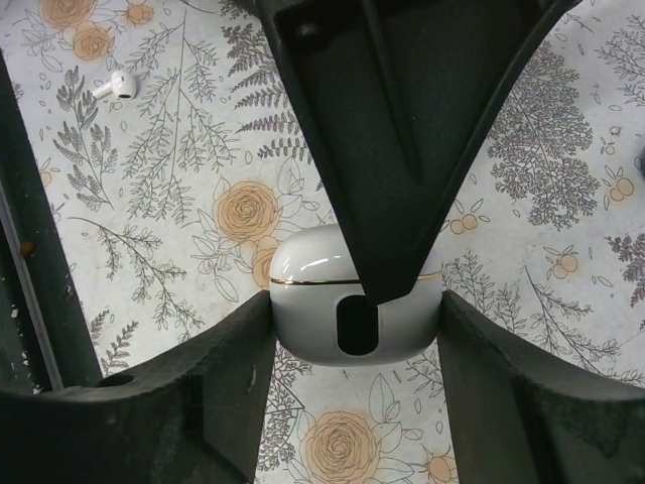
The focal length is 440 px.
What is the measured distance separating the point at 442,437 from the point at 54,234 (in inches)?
10.45

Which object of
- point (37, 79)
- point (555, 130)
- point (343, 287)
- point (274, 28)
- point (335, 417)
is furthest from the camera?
point (37, 79)

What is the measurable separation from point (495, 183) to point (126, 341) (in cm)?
23.8

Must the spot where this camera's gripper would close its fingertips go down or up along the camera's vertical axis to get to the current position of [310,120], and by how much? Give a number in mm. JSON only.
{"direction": "up", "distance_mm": 50}

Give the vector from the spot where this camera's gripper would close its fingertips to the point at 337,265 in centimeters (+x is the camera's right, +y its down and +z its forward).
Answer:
(-0.7, -1.3, -2.3)

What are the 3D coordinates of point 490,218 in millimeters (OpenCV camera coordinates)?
(100, -14, 252)

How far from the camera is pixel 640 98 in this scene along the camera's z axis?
10.14 inches

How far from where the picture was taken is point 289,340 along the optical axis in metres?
0.133

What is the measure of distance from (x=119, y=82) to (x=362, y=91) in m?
0.255

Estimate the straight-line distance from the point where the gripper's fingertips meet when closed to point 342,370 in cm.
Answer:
10.6

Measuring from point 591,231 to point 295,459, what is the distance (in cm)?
21.1

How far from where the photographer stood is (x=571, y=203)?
24.7 cm

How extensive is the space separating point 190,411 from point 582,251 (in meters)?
0.240

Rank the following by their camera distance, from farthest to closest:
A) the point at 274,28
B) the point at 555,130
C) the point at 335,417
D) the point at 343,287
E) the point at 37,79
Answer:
the point at 37,79, the point at 555,130, the point at 335,417, the point at 343,287, the point at 274,28

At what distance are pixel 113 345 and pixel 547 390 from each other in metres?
0.257

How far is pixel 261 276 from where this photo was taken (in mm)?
262

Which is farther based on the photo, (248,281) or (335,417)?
(248,281)

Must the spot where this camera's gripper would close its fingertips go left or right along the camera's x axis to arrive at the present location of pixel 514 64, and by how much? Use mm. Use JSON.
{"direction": "right", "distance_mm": 34}

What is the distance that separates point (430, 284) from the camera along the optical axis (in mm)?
127

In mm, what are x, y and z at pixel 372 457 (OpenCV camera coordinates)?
(27, 115, 228)

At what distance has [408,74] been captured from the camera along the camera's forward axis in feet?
0.341

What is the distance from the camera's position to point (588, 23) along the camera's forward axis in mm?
275

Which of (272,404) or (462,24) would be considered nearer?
(462,24)

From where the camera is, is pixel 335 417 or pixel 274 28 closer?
pixel 274 28

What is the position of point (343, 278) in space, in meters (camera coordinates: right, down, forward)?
(0.006, 0.011, 0.125)

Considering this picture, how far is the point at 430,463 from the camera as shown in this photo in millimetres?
223

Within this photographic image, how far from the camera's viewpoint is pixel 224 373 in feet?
0.299
